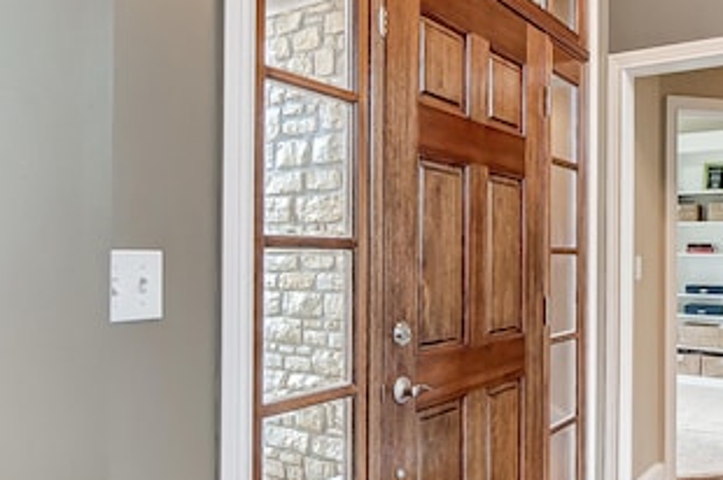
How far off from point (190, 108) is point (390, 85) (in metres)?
0.61

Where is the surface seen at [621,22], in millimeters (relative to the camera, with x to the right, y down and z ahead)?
(1168, -972, 2911)

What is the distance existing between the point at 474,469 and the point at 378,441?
52 centimetres

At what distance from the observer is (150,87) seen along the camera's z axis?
127 centimetres

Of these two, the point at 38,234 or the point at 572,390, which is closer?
the point at 38,234

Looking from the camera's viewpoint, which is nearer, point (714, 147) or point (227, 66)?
point (227, 66)

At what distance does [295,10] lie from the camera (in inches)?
63.4

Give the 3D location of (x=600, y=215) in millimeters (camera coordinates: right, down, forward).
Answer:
(1059, -107, 2856)

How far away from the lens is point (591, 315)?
2.79 meters

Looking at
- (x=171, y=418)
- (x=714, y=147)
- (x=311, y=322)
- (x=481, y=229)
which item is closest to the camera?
(x=171, y=418)

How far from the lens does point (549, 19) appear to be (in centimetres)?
252

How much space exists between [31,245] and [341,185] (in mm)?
809

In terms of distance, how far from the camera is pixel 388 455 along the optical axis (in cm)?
174

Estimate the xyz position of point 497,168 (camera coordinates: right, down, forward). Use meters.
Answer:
(0.46, -0.23, 2.19)

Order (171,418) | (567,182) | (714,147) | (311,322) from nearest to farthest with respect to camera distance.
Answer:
(171,418), (311,322), (567,182), (714,147)

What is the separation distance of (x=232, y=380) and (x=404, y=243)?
0.63 meters

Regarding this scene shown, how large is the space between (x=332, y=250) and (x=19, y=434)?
803 mm

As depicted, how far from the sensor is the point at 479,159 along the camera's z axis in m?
2.10

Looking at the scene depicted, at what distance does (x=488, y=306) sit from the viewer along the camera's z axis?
7.03ft

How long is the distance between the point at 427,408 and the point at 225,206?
87 cm

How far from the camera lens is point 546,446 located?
96.4 inches

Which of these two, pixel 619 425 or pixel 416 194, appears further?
pixel 619 425

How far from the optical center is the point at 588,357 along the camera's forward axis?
9.07 ft
